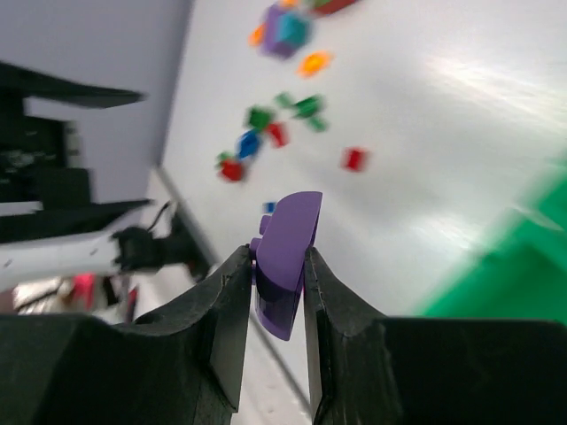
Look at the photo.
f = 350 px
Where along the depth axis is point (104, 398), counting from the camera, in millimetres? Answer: The camera is 39 millimetres from point (104, 398).
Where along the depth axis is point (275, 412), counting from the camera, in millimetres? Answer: The camera is 513 millimetres from point (275, 412).
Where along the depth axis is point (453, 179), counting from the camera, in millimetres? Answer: The camera is 305 millimetres from point (453, 179).
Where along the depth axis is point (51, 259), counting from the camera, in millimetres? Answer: The camera is 563 millimetres from point (51, 259).
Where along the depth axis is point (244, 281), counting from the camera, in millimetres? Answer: The camera is 121 millimetres from point (244, 281).
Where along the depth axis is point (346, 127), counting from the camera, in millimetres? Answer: The camera is 398 millimetres from point (346, 127).
